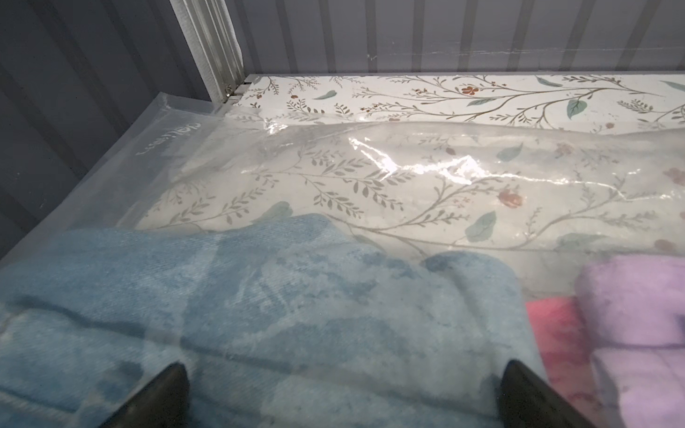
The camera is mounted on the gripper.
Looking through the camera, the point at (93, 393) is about 11.1cm away.
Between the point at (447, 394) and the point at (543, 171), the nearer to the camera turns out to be the point at (447, 394).
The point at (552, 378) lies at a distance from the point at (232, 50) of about 46.6cm.
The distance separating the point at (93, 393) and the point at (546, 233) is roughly 23.9cm.
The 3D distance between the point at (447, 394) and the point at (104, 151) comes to 34.8cm.
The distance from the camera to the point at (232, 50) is 42.3cm.
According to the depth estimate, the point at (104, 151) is 30.1cm from the camera.
